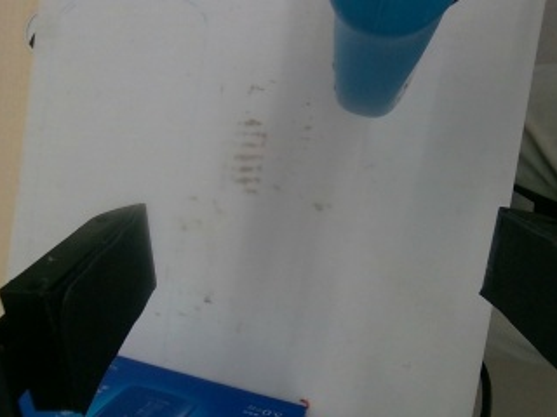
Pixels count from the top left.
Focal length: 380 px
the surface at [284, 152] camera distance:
36.1 cm
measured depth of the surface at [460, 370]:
32.9 cm
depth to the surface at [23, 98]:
44.5 cm
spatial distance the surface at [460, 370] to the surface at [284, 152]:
25.2 cm
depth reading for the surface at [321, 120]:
35.3 cm
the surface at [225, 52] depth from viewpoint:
37.3 cm
